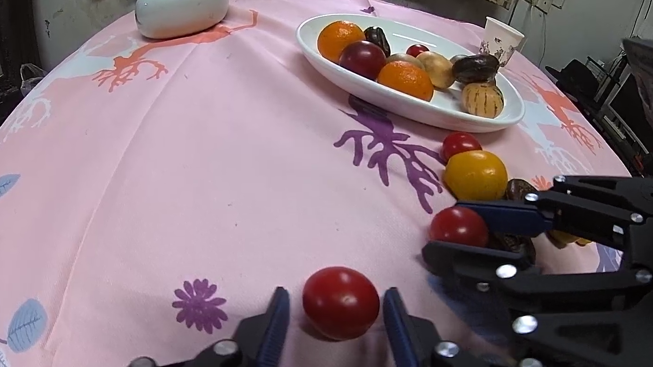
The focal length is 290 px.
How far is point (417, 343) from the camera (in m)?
0.081
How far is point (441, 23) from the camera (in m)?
0.462
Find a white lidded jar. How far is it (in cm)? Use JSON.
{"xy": [181, 3], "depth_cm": 24.1}
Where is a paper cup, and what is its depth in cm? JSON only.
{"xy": [499, 34], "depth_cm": 33.8}
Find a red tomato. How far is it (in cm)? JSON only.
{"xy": [341, 309], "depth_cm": 10.6}
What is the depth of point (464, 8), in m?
0.826
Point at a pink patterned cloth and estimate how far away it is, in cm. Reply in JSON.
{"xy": [147, 185], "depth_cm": 14.3}
